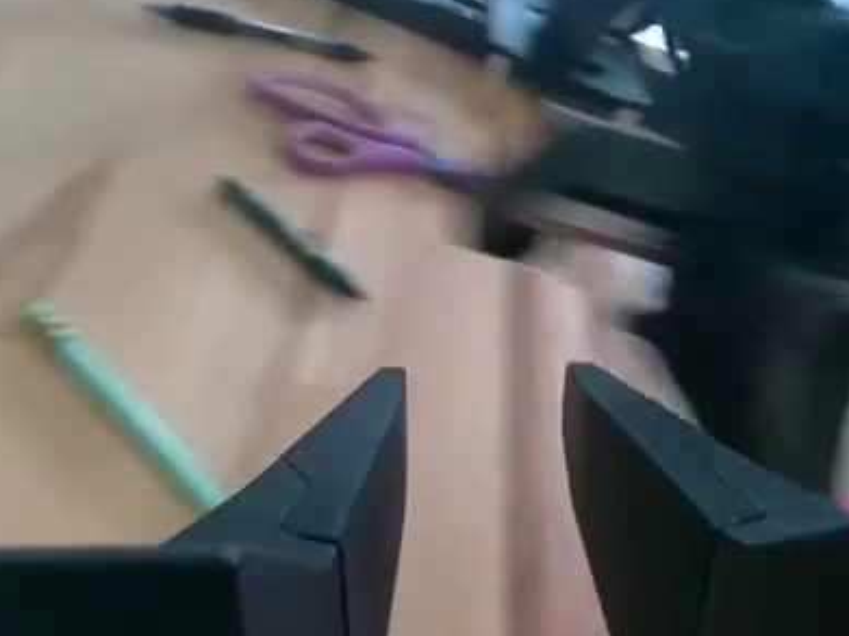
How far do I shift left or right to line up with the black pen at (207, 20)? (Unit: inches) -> 5.2 in to the left
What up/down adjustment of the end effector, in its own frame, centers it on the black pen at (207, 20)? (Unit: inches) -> 2.0 in up
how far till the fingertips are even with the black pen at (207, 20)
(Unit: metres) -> Roughly 0.344 m
